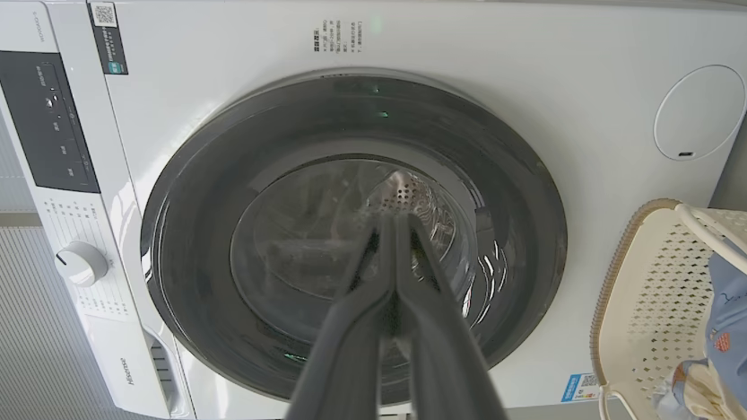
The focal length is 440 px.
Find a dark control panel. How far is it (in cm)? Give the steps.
Position in the image: (45, 121)
Edge pixels: (24, 52), (65, 191)
Span in pixels = √((65 − 24)² + (191 − 52)²) = 145 px
Physical span ≈ 14.3 cm
Depth = focal length × physical span ÷ span in pixels = 440 × 14.3 ÷ 145 = 43.4 cm
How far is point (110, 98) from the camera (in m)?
0.414
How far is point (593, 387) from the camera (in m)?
0.655
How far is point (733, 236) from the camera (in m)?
0.378
